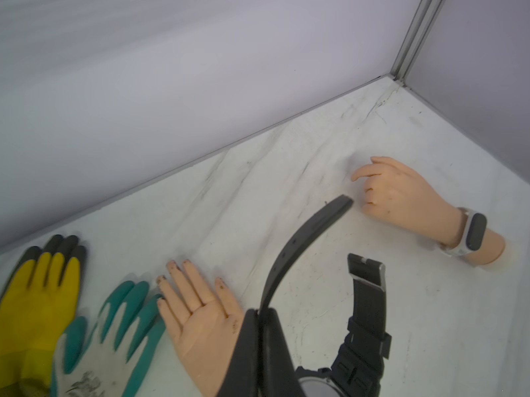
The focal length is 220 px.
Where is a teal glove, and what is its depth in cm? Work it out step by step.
Position in the image: (105, 370)
Edges: (59, 339), (159, 339)
Apparent size = 159 - 59 = 100 px
Actual size ~ 12.4 cm
Depth = focal length * actual size / apparent size = 220 * 12.4 / 100 = 27.3 cm
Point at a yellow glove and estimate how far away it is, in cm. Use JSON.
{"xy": [19, 328], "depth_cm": 29.0}
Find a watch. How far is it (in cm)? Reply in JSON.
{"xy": [470, 244], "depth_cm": 27.5}
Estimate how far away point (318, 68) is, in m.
0.449
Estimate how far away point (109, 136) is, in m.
0.345
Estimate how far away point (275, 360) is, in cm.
6.7
